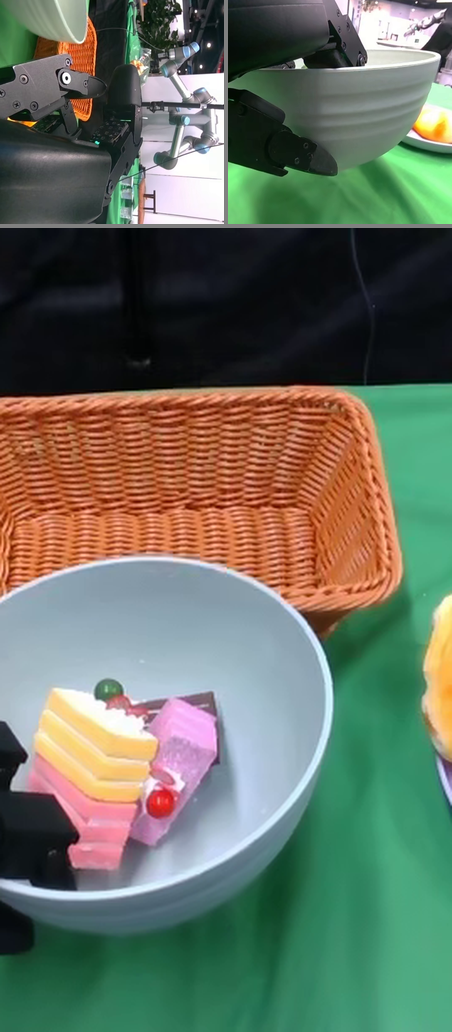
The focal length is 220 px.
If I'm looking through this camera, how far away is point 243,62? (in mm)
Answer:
approximately 73mm
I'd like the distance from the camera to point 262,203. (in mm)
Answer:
approximately 236mm
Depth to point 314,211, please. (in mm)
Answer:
approximately 236mm
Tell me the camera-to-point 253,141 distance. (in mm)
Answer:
approximately 103mm
